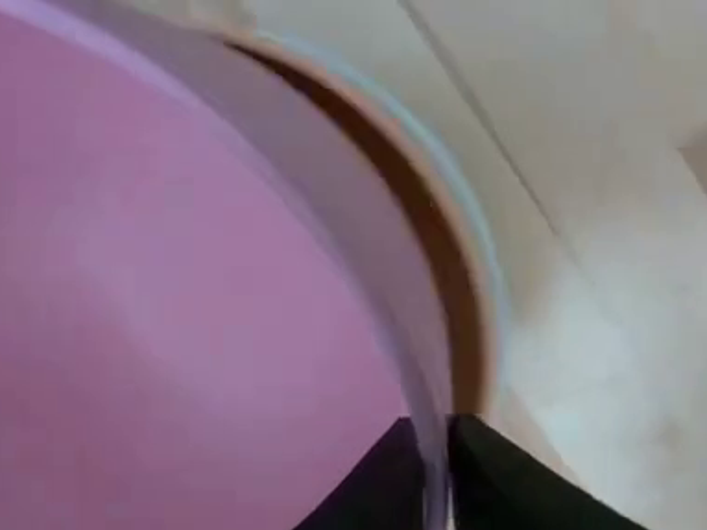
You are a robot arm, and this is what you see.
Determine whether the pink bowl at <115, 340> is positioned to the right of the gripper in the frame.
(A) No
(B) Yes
A
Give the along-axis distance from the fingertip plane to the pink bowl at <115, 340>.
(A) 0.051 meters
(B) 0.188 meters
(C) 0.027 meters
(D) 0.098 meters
A
